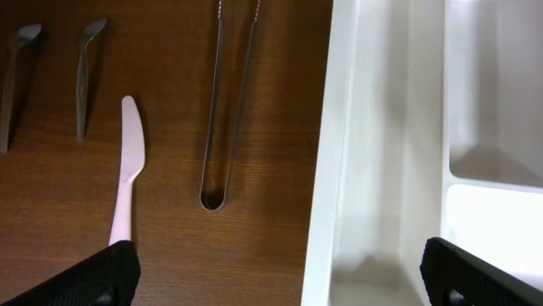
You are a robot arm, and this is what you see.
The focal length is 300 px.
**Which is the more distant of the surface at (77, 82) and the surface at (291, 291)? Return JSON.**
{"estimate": "surface at (77, 82)"}

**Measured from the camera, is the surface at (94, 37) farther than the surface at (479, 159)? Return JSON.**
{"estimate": true}

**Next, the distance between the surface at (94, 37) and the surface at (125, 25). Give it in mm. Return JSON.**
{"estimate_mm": 34}

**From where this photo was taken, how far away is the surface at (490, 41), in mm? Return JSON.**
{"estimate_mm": 279}

